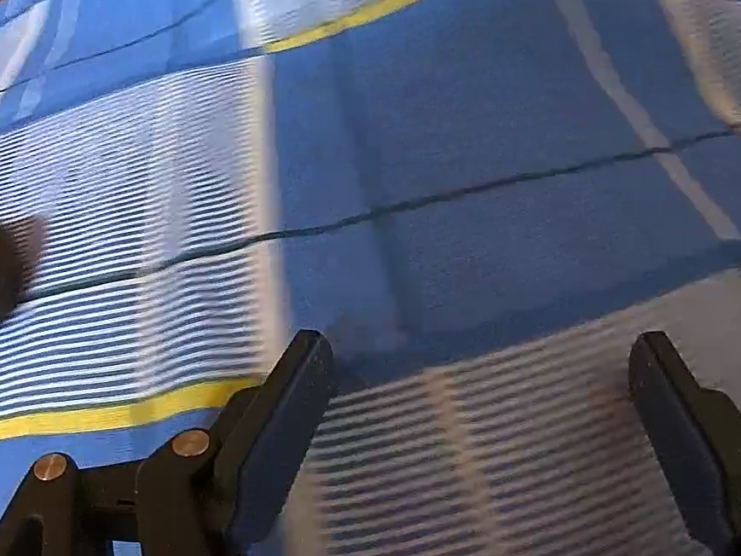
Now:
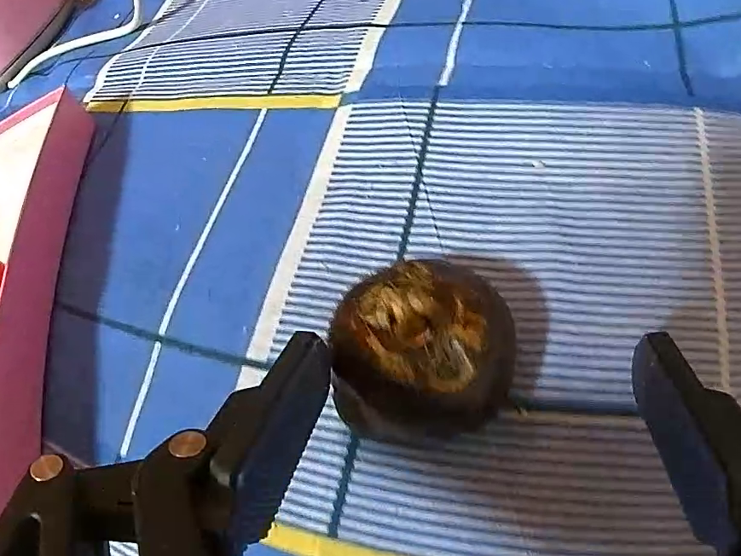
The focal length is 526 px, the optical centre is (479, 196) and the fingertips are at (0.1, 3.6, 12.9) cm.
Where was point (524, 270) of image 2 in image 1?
[39, 217]
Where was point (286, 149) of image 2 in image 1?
out of view
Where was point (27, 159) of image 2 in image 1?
out of view
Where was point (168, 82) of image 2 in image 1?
out of view
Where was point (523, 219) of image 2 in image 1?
[45, 187]
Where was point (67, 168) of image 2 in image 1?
out of view
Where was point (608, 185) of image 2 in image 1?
[102, 146]
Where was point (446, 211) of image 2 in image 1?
[4, 198]
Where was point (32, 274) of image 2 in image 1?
out of view
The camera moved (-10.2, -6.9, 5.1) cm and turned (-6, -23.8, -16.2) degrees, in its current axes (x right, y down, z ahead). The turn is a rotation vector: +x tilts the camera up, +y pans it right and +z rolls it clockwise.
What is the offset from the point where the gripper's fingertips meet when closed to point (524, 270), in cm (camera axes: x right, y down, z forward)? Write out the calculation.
Match in image 1: (39, 217)
Lens distortion: too large to triangulate
Depth by eye ≈ 15.0 cm
Right of the camera = (x − centre x) × depth ÷ focal length = (524 − 479) × 15.0 ÷ 526 = 1.3 cm
Down from the camera = (y − centre y) × depth ÷ focal length = (270 − 196) × 15.0 ÷ 526 = 2.1 cm
Offset = (right, down, depth) − fingertips = (1.3, 2.1, 15.0) − (0.1, 3.6, 12.9) = (1.2, -1.5, 2.1) cm
Between the fingers? no
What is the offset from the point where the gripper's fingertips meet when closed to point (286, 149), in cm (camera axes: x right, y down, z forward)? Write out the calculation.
Match in image 1: out of view, so can't triangulate
Depth by eye ≈ 19.4 cm
Right of the camera ≈ -7.5 cm
Down from the camera ≈ -1.8 cm
Offset = (right, down, depth) − fingertips = (-7.5, -1.8, 19.4) − (0.1, 3.6, 12.9) = (-7.6, -5.4, 6.5) cm
Between the fingers? no
